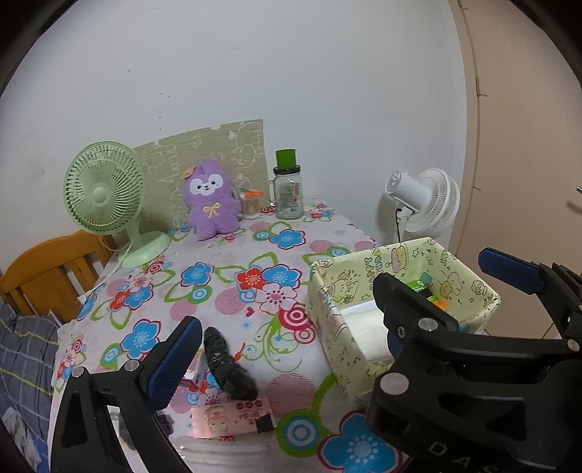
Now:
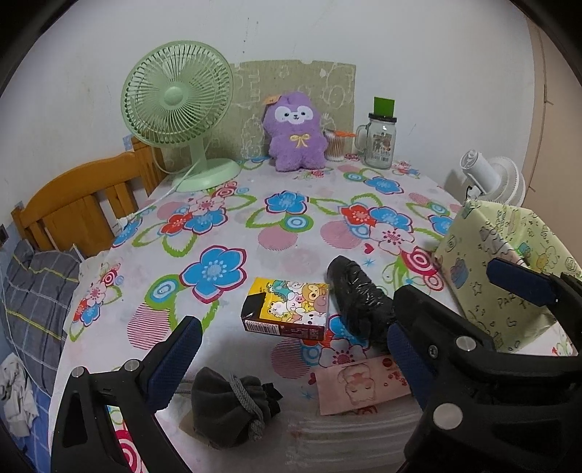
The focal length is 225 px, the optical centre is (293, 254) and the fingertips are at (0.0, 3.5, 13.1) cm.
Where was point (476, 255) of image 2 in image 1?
[322, 316]
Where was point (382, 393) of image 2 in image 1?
[232, 428]
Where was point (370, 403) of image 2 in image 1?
[224, 434]
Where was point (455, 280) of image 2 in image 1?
[319, 334]
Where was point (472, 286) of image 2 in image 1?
[326, 341]
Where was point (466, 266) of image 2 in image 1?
[320, 324]
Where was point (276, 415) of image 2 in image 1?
[171, 435]
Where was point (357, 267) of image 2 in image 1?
[214, 337]
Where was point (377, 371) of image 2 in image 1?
[230, 412]
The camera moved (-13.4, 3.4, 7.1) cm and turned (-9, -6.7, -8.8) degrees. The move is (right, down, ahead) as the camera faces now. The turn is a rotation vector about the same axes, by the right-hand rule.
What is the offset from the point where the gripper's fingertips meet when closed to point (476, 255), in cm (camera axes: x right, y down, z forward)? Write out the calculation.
Same point in image 1: (322, 316)
Lens distortion: too large to triangulate
Depth by eye ~ 17.1 cm
Right of the camera ~ 18.5 cm
Down from the camera ~ 0.2 cm
Offset = (right, down, depth) - fingertips = (18.5, 0.2, 17.1) - (0.0, 3.5, 13.1) = (18.5, -3.3, 4.0) cm
Between the fingers? no
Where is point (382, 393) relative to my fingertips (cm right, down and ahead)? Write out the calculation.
Same point in image 1: (232, 428)
Lens distortion: too large to triangulate
Depth by eye ~ 13.9 cm
Right of the camera ~ 6.8 cm
Down from the camera ~ 10.7 cm
Offset = (right, down, depth) - fingertips = (6.8, 10.7, 13.9) - (0.0, 3.5, 13.1) = (6.8, 7.2, 0.8) cm
Between the fingers? no
